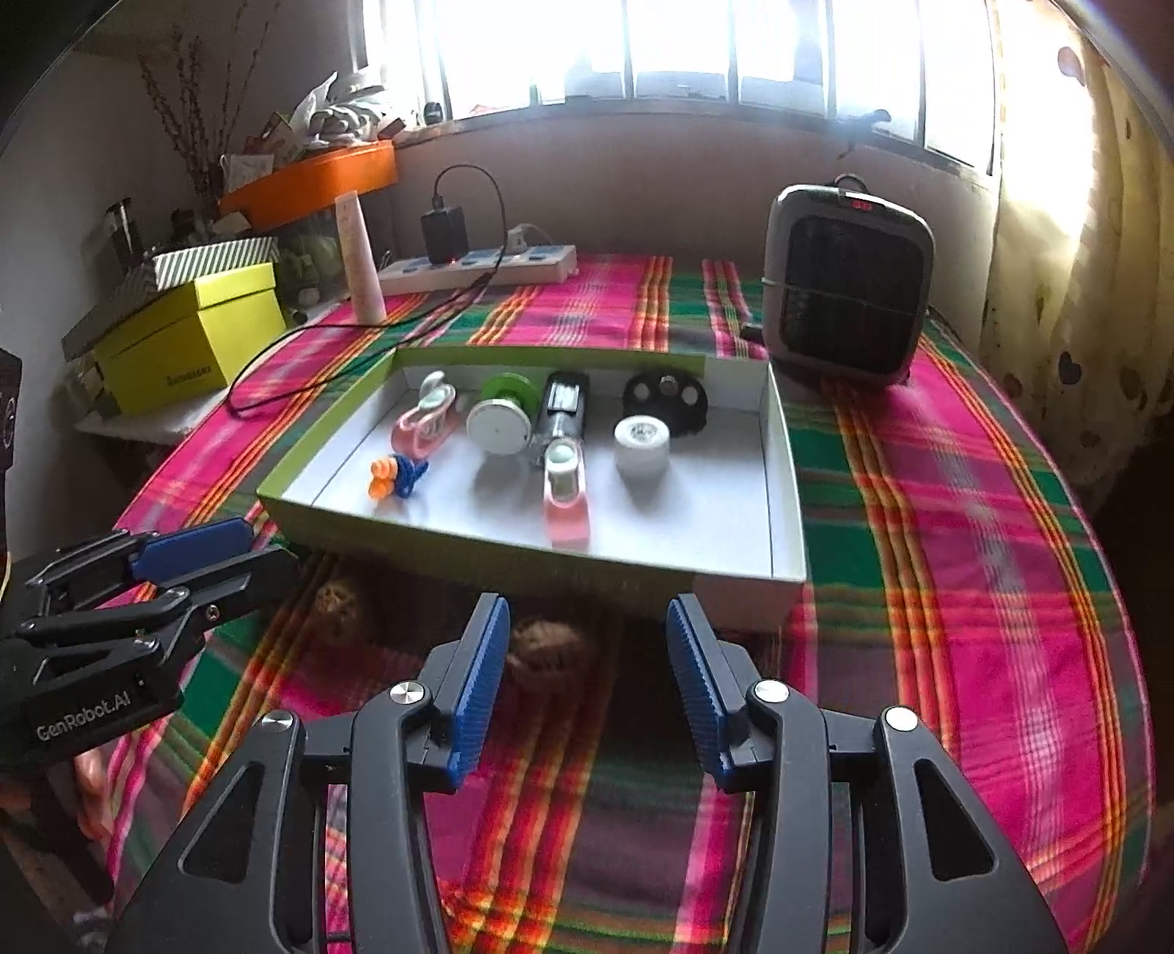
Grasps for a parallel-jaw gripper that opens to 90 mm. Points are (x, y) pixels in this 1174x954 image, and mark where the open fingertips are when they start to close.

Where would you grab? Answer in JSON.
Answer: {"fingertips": [[359, 507], [445, 464]]}

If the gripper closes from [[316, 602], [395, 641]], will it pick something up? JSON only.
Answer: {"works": true}

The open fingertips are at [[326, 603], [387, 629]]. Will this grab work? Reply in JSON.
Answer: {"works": true}

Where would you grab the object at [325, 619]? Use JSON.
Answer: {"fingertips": [[310, 598], [406, 636]]}

